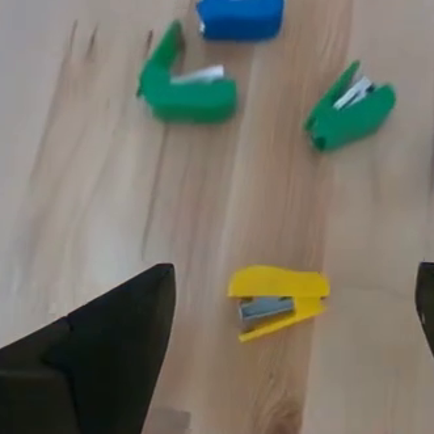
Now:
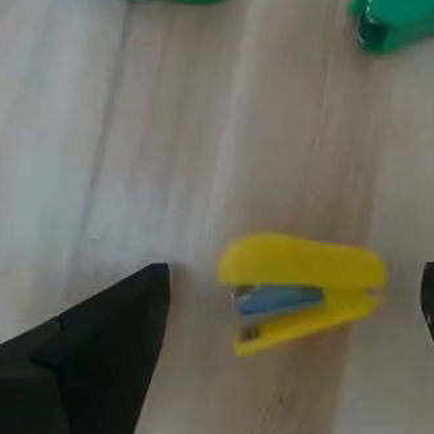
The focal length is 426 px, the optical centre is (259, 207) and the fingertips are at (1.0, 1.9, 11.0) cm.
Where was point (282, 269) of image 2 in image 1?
[266, 286]
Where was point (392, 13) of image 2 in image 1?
[327, 131]
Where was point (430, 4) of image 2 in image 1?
[350, 126]
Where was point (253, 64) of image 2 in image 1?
[245, 160]
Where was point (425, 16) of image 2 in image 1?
[347, 132]
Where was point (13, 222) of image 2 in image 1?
[92, 270]
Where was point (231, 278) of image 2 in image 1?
[235, 294]
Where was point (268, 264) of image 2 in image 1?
[257, 283]
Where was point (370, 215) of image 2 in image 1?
[323, 250]
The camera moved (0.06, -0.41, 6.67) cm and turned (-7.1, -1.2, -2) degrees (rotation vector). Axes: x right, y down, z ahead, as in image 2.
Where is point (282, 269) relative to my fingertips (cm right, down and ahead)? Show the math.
Match in image 1: (266, 286)
Lens distortion: small
Corrected for the turn = (266, 286) rotated by (7.1, 1.2, 2) degrees = (273, 233)
Shift in y = 233 − 269 = -36 px
Pixels from centre = 233 − 207 = 26 px
Depth = (focal length × move down − pixels from centre × move ahead) / shift = (426 × (-0.41) − 26 × 6.67) / (-36) = (-174.66 − 173.42) / (-36) = -348.08 / (-36) = 9.7 cm
Right of the camera = (x − centre x) × depth / focal length = (282 − 259) × 9.7 / 426 = 0.5 cm
Down from the camera = (y − centre y) × depth / focal length = (269 − 207) × 9.7 / 426 = 1.4 cm
From the fingertips = (right, down, depth) − fingertips = (0.5, 1.4, 9.7) − (1.0, 1.9, 11.0) = (-0.5, -0.5, -1.3) cm
Would closing now pinch that exact spot? yes
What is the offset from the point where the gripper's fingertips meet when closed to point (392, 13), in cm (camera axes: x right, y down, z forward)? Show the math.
Match in image 1: (327, 131)
Lens distortion: small
Corrected for the turn = (327, 131) rotated by (7.1, 1.2, 2) degrees = (342, 77)
Shift in y = 77 − 13 = 64 px
Pixels from centre = 77 − 207 = -130 px
Depth = (focal length × move down − pixels from centre × move ahead) / shift = (426 × (-0.41) − (-130) × 6.67) / 64 = (-174.66 − (-867.1)) / 64 = 692.44 / 64 = 10.8 cm
Right of the camera = (x − centre x) × depth / focal length = (392 − 259) × 10.8 / 426 = 3.4 cm
Down from the camera = (y − centre y) × depth / focal length = (13 − 207) × 10.8 / 426 = -4.9 cm
From the fingertips = (right, down, depth) − fingertips = (3.4, -4.9, 10.8) − (1.0, 1.9, 11.0) = (2.4, -6.8, -0.2) cm
Would closing now pinch that exact spot? no
